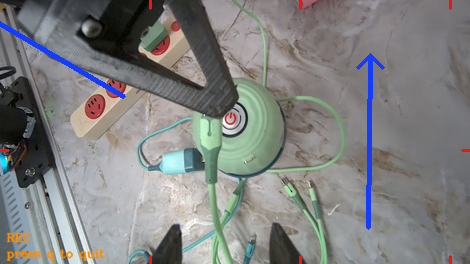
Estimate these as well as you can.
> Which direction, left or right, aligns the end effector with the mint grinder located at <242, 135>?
right
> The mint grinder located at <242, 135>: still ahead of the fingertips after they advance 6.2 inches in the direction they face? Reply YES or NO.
NO
